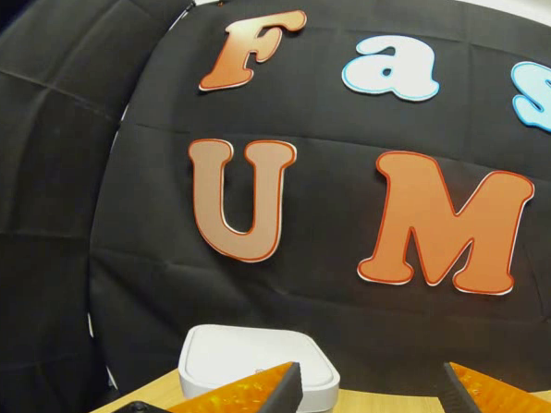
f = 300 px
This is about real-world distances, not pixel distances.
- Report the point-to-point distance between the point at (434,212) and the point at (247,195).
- ~44.5 cm
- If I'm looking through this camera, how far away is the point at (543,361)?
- ~44.8 cm
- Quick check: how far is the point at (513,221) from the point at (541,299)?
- ~25.7 cm
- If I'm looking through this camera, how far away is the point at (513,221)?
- ~50.5 cm
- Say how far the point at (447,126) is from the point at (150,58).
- ~101.0 cm
